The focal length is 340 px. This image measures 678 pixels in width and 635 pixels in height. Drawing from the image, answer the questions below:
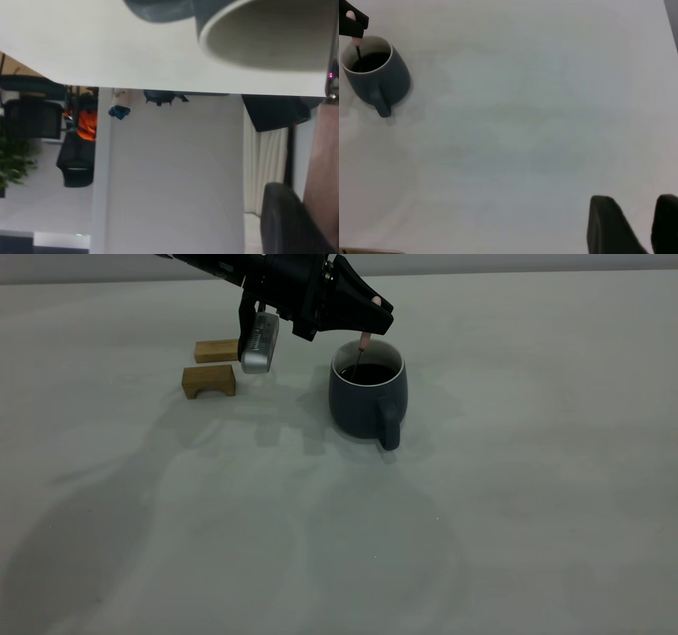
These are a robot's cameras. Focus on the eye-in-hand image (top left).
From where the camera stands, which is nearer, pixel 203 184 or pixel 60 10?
pixel 60 10

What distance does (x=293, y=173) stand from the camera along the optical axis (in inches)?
43.54

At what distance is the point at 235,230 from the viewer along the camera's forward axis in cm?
137.5

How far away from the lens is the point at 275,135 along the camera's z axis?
1.175 m

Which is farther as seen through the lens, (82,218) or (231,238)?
(82,218)

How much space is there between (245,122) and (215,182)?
0.286 metres

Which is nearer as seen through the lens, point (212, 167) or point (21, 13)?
point (21, 13)

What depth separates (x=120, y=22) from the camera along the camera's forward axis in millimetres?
369

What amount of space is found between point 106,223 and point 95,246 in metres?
0.101

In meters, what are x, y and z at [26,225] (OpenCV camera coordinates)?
(-0.912, 0.630, 2.176)

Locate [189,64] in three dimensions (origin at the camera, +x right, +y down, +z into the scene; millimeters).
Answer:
(28, -88, 478)

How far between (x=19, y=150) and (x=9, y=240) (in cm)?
58.3

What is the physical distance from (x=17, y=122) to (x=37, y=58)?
1.770 m

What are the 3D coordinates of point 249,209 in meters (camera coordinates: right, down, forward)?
(0.309, 0.320, 1.304)

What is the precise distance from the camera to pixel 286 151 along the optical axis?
1.118m

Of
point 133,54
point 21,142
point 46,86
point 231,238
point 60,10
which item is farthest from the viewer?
point 21,142

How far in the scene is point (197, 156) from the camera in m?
1.460

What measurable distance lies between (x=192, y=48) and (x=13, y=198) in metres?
2.144

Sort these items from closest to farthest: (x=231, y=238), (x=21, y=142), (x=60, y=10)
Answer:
(x=60, y=10) < (x=231, y=238) < (x=21, y=142)

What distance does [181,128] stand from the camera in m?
1.494

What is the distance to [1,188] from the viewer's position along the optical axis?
220.4 centimetres

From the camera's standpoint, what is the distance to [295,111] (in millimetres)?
967

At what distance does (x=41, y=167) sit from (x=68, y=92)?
52.7 cm
